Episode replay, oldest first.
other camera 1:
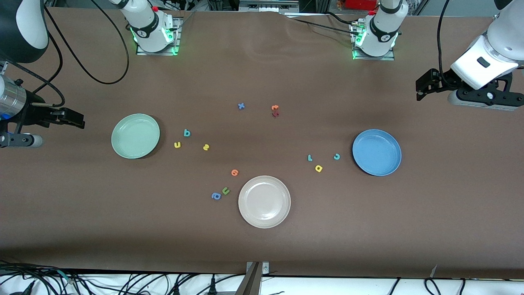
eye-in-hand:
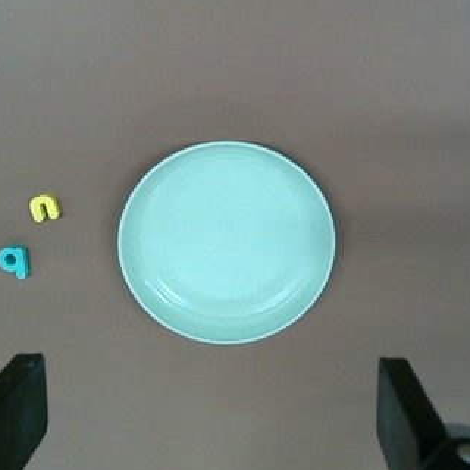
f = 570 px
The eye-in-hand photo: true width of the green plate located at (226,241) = 19.9 centimetres
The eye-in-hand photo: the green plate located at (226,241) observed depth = 54.3 centimetres
